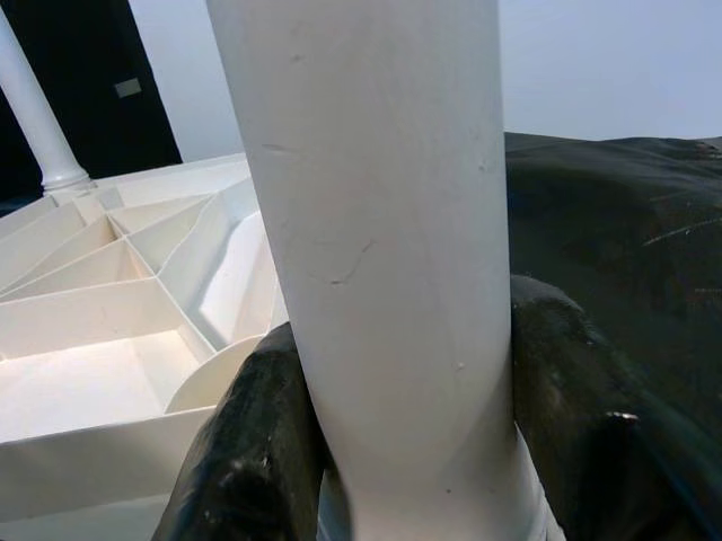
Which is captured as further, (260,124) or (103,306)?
(103,306)

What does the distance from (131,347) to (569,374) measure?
0.26 metres

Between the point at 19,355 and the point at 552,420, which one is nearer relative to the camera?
the point at 552,420

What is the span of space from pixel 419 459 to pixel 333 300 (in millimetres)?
29

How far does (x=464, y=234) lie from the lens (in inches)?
2.33

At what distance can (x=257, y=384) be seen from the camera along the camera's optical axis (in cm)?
6.7

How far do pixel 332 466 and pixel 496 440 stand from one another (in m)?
0.03

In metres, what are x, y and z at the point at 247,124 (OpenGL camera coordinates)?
(-0.015, 0.019, -0.060)

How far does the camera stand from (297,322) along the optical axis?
68mm

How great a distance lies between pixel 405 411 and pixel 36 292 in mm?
313

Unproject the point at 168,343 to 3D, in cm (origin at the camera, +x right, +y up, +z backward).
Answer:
(-11.1, -4.5, -26.2)

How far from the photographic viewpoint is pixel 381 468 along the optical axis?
0.233ft

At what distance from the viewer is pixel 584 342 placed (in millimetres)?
64

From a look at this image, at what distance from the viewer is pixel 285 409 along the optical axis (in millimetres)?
66

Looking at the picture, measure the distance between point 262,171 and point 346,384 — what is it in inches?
1.27

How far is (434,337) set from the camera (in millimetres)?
62

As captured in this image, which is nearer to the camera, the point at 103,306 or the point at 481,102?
the point at 481,102

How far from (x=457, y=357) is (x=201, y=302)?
26.5 centimetres

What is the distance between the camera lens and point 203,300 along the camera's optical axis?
303 mm

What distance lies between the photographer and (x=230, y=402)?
0.215ft

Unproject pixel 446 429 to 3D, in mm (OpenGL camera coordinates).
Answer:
(12, -25, -68)
